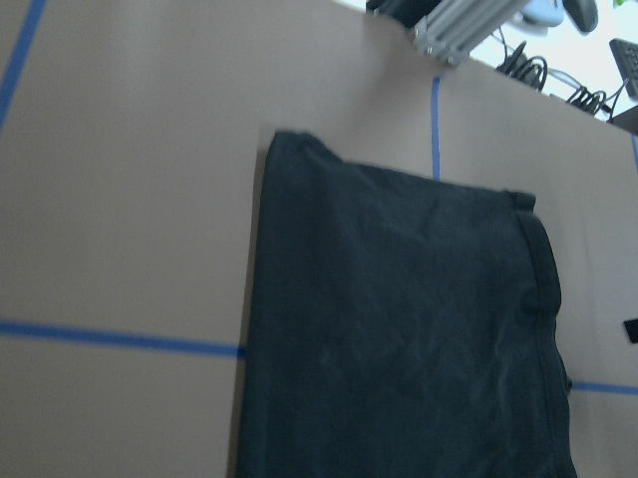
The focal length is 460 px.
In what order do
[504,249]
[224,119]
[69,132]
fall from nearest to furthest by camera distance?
[69,132] < [224,119] < [504,249]

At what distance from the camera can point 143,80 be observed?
333 mm

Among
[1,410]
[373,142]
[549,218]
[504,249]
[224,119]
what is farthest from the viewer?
[549,218]

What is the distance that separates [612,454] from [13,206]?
605mm

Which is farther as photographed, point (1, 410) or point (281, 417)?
point (281, 417)

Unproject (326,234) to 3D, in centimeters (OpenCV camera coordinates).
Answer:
(0.6, -0.6, 36.5)

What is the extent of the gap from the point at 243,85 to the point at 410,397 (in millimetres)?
289

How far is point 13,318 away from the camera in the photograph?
0.271 m

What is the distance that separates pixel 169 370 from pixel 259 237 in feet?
0.363

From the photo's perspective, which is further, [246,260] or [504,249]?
[504,249]

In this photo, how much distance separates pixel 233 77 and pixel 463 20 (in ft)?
0.914

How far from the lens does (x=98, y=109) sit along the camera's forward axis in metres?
0.315

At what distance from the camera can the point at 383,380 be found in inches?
14.80

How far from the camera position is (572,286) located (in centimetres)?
51.7

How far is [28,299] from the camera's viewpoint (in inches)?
10.87

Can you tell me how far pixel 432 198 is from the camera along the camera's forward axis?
43.2 centimetres

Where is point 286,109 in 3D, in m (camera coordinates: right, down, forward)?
(-0.027, -0.109, 0.382)

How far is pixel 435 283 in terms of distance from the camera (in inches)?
16.46

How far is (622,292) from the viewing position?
22.01 inches

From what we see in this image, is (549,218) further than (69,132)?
Yes

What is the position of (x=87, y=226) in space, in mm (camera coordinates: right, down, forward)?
(-149, -10, 298)

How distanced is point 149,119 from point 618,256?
0.555 metres

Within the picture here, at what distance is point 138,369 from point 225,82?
0.221 m
